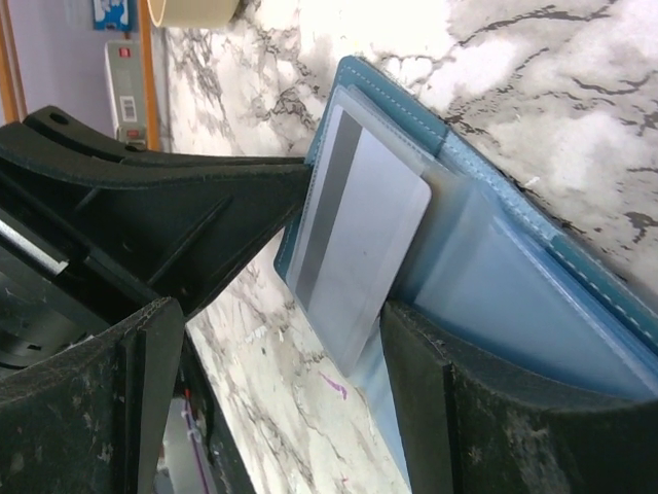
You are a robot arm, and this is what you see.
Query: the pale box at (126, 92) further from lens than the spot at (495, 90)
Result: yes
